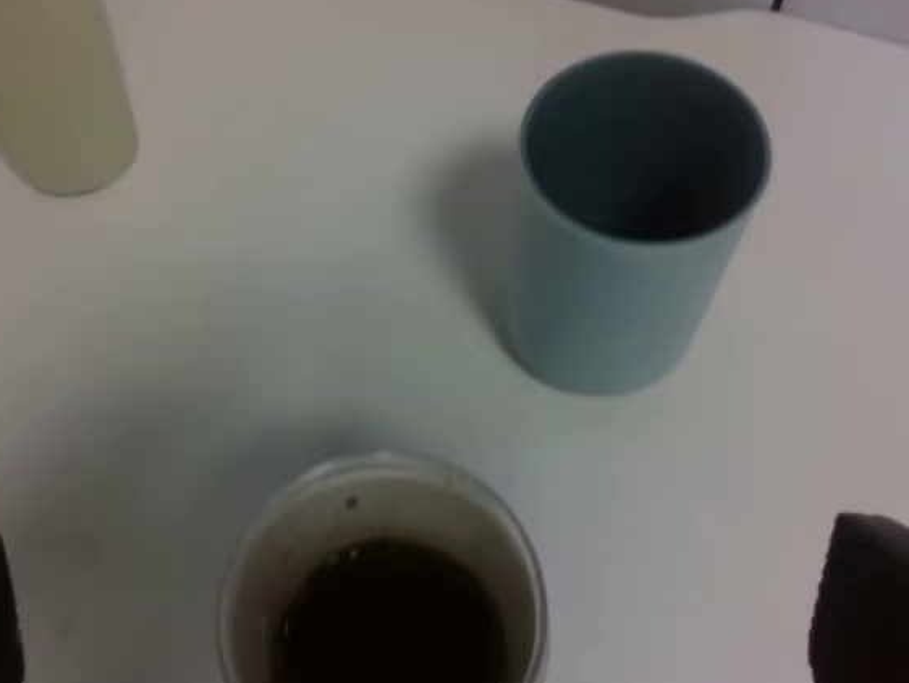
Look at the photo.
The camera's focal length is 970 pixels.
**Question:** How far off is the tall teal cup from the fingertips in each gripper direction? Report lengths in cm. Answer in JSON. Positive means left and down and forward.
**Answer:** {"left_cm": -7, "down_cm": 0, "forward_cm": 22}

